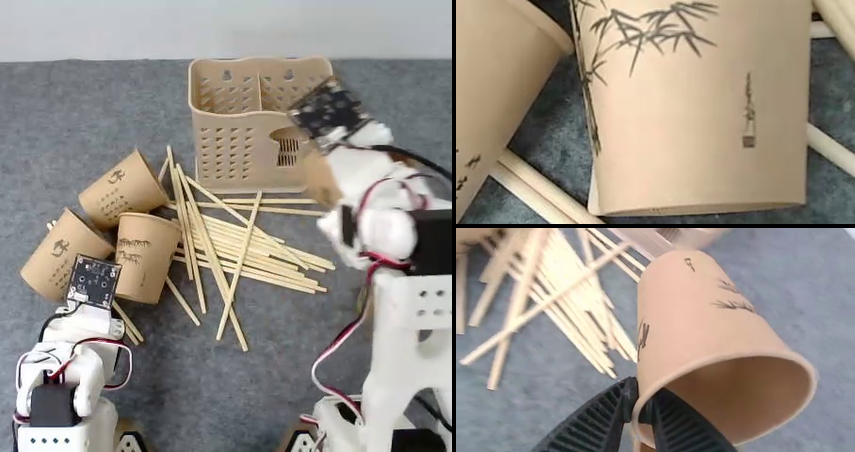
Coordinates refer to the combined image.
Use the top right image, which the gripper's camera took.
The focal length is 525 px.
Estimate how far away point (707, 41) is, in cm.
11.5
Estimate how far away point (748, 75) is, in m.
0.12
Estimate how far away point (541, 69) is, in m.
0.15
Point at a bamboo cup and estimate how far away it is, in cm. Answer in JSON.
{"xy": [694, 61], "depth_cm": 11.5}
